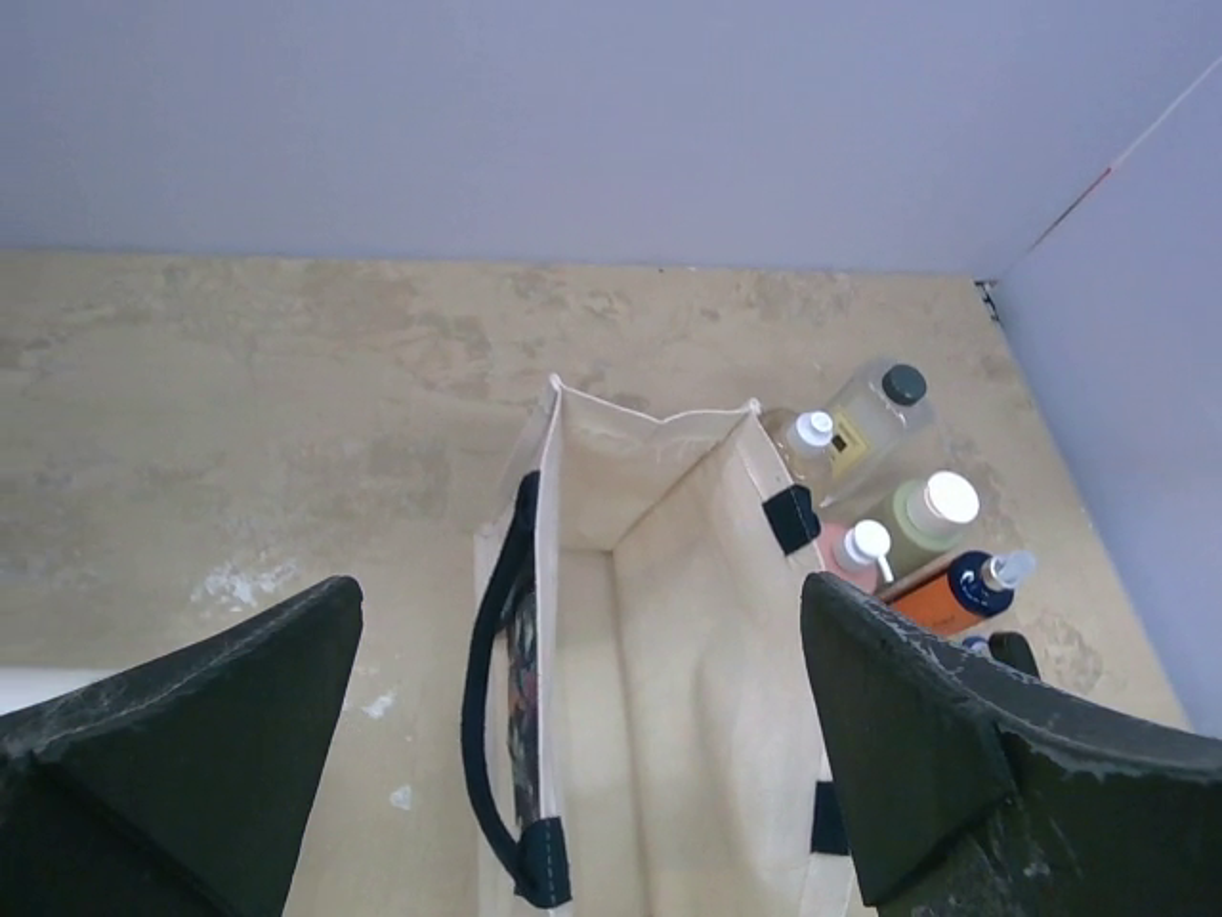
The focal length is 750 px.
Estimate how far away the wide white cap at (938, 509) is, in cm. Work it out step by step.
Actual span: about 5.7 cm
Opposite edges: (917, 529), (969, 483)
Span in the image = sqrt((969 - 917)^2 + (529 - 483)^2) = 69 px
Depth = focal length * actual span / span in the image = 750 * 5.7 / 69 = 62.0 cm
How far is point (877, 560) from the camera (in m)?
0.554
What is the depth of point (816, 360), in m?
0.854
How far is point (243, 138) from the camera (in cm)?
62.4
